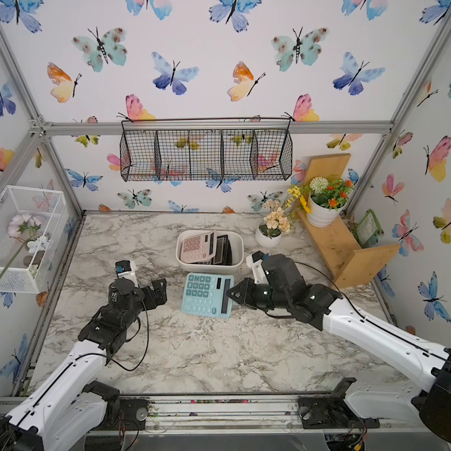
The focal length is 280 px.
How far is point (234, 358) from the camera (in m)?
0.851
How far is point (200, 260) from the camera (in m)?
1.008
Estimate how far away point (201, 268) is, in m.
1.007
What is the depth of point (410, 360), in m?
0.439
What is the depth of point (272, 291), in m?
0.653
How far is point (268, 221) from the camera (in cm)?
98.0
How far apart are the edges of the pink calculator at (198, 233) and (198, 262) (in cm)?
11.9
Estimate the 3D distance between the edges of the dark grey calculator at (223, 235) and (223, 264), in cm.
11.6
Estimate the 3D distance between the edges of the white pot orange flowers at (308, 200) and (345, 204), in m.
0.124
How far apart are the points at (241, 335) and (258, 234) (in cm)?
38.5
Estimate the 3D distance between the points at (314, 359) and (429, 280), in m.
0.407
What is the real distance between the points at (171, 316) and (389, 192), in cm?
88.4
